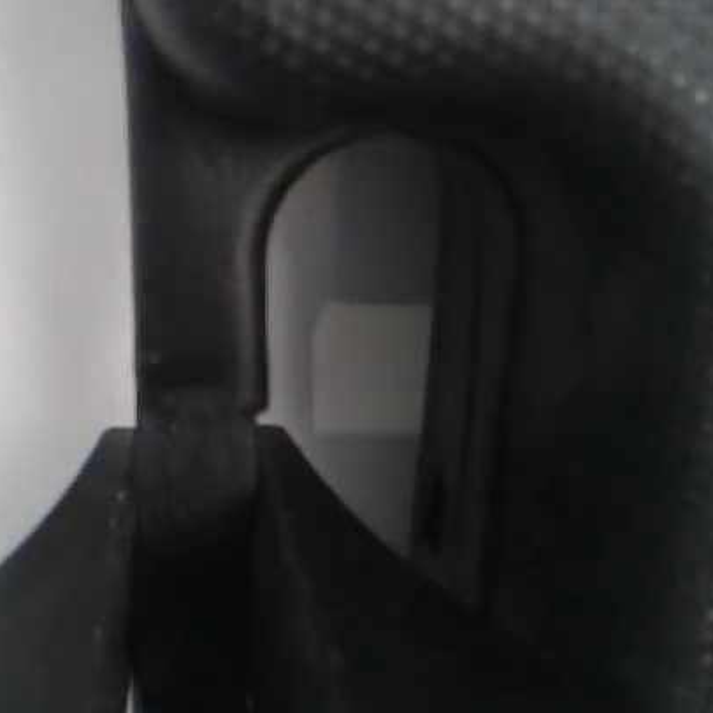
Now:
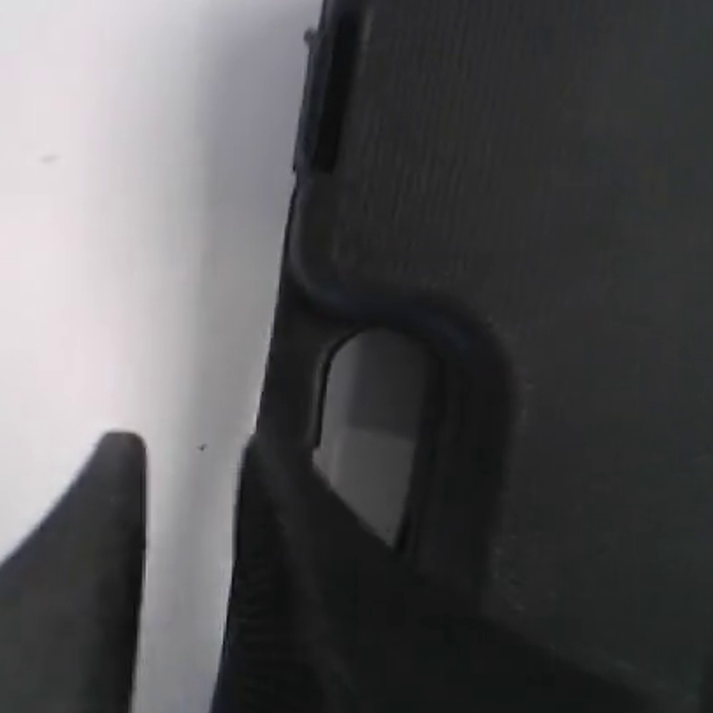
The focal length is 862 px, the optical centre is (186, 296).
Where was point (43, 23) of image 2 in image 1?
out of view
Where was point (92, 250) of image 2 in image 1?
out of view
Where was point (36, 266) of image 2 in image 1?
out of view
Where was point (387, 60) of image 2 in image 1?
out of view
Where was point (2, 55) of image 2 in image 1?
out of view
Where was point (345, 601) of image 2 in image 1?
on the gripper
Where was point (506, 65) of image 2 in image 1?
out of view
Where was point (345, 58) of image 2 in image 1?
out of view
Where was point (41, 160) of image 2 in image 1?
out of view
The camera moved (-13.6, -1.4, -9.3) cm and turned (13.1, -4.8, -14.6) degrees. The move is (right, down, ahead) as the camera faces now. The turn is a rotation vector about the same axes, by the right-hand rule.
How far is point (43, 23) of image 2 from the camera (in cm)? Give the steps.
Match in image 1: out of view, so can't triangulate
Depth by eye ≈ 24.0 cm
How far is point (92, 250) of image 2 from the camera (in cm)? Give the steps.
Match in image 1: out of view, so can't triangulate
Depth by eye ≈ 24.1 cm
